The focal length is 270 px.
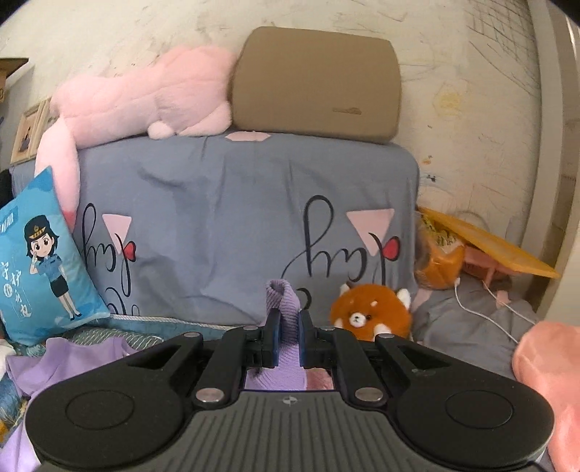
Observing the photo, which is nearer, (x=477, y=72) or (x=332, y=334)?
(x=332, y=334)

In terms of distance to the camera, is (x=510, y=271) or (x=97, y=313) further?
(x=97, y=313)

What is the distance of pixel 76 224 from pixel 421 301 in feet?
2.901

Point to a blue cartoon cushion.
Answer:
(36,265)

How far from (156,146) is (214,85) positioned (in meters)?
0.192

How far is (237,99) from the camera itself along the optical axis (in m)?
0.511

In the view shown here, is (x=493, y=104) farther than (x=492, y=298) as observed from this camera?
Yes

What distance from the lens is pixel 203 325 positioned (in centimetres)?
57.7

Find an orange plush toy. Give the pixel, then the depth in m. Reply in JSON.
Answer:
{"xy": [373, 312], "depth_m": 0.429}

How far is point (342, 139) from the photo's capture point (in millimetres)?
528

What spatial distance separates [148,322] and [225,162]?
16.50 inches

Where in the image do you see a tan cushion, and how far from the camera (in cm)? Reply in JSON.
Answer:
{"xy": [319, 84], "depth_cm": 49.8}

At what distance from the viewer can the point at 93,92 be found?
47.1 cm

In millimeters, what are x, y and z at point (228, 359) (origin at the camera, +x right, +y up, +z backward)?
(-18, -31, -73)

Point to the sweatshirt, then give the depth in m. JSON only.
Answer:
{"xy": [69, 358], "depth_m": 0.413}

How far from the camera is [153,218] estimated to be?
1.816 ft

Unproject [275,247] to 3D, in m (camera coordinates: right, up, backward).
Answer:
(-0.031, 0.012, -0.555)

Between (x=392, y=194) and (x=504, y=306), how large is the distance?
0.340 m

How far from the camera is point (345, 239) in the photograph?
1.792 feet

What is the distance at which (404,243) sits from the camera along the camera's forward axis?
1.742 feet

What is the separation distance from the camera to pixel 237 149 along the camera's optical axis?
1.724ft

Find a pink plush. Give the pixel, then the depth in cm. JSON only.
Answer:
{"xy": [145, 98], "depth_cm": 49.1}

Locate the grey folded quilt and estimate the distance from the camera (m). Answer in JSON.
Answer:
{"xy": [236, 225], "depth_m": 0.546}
